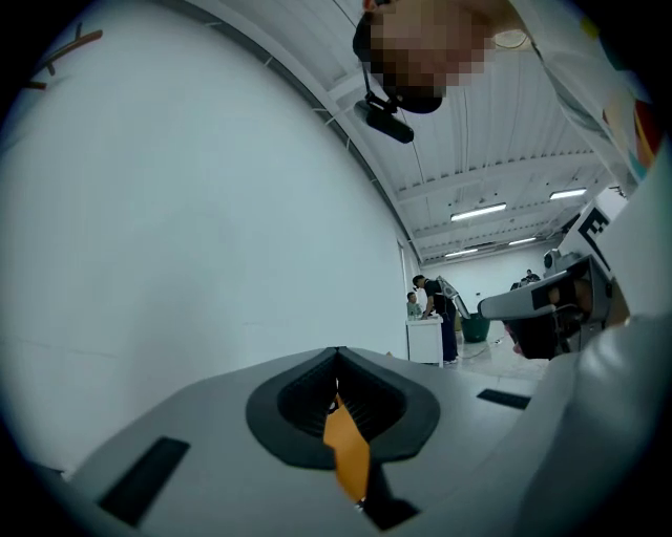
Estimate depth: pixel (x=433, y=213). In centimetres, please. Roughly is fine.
283 centimetres
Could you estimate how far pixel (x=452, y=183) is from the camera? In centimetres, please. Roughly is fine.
188 centimetres
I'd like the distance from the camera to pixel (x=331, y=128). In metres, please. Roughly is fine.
1.25 metres
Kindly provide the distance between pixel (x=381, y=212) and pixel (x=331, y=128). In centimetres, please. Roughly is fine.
122 centimetres
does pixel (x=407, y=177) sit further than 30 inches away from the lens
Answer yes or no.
Yes
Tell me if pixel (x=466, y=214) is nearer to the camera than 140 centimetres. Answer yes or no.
No
